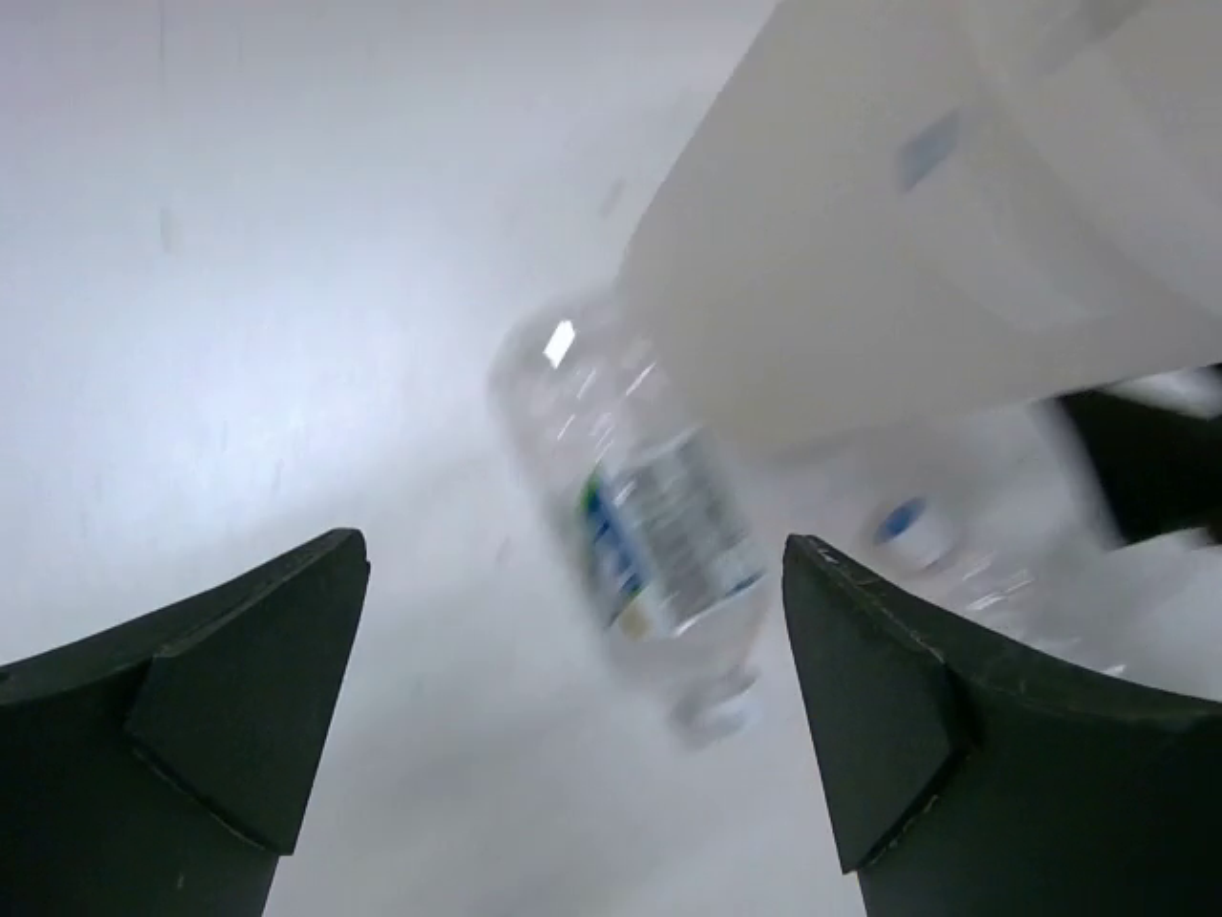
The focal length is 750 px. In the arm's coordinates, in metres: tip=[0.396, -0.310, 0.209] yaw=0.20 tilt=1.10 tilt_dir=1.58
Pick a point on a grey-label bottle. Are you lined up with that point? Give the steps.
Grey-label bottle: pixel (646, 520)
Spot straight below the gripper: (435, 580)
Error right in the picture ≈ 0.076 m
Error up in the picture ≈ 0.023 m
Picture right, in the arm's axes = (cos(yaw), sin(yaw)) = (cos(0.20), sin(0.20)) = (0.980, 0.199)
Picture up, in the arm's axes = (-sin(yaw), cos(yaw)) = (-0.199, 0.980)
Move = error right · picture right + error up · picture up = 0.076 · (0.980, 0.199) + 0.023 · (-0.199, 0.980) = (0.070, 0.038) m
New position = tip + move = (0.396, -0.310) + (0.070, 0.038) = (0.466, -0.272) m
Distance to move = √(0.070² + 0.038²) = 0.080 m
Lined up (within 0.02 m)? 0.080 ≥ 0.02, so no
